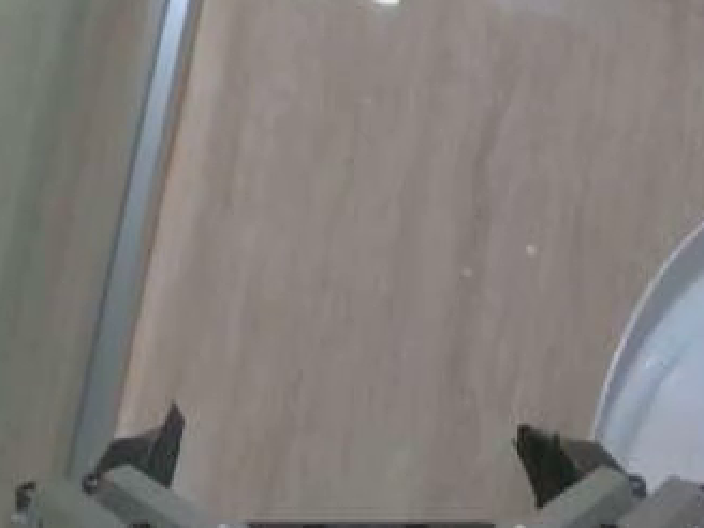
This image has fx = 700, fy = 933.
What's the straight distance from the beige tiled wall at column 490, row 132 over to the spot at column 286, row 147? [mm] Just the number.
216

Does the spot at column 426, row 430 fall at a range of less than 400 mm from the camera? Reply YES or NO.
NO

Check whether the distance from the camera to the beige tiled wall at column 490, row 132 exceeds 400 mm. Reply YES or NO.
YES

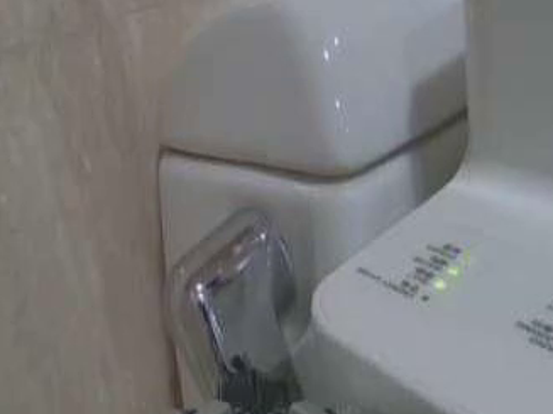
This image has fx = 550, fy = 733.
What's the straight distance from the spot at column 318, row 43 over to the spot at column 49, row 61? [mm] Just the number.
167

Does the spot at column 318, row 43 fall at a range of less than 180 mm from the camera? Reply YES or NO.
NO

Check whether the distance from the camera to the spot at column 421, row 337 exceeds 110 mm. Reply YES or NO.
YES

